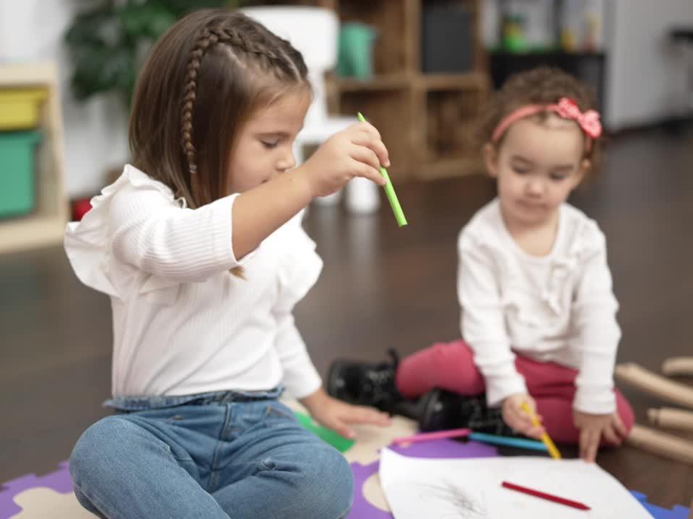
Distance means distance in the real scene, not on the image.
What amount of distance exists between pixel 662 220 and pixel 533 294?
176 centimetres

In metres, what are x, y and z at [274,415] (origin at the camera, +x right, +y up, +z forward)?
(-0.08, -0.17, 0.94)

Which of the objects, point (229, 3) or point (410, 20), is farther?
point (410, 20)

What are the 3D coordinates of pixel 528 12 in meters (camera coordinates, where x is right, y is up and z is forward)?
(1.07, 1.45, 5.09)

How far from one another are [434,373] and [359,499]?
289mm

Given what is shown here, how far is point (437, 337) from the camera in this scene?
1.58 metres

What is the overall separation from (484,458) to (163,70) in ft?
1.93

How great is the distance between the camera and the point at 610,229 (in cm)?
258

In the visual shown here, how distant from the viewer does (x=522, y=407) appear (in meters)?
1.09

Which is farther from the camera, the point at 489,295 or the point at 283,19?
the point at 283,19

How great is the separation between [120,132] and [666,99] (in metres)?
4.82

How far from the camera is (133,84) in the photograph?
110 inches

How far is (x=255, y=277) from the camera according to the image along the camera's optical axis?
949 mm

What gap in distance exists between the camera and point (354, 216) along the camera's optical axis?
2.90m

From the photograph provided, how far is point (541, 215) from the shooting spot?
3.87ft

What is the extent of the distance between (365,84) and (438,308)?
2036 millimetres

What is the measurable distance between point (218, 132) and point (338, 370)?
55 cm

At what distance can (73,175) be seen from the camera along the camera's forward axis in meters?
3.08

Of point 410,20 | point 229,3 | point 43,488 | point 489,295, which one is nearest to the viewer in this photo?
point 43,488

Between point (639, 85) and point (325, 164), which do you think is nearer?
point (325, 164)

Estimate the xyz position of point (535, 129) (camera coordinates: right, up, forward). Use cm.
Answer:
(25, 17, 114)

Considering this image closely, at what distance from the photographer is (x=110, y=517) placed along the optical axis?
0.78 m

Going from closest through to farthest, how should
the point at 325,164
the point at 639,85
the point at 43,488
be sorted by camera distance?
the point at 325,164 < the point at 43,488 < the point at 639,85
